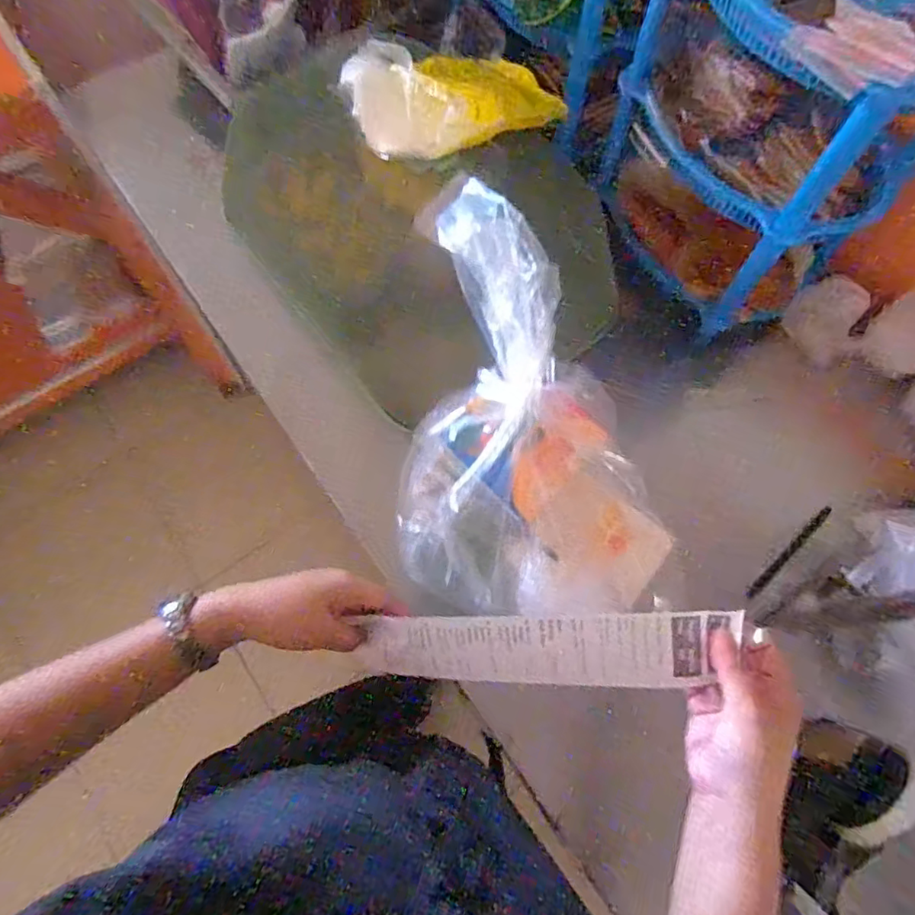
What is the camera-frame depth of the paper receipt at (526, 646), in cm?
39.6
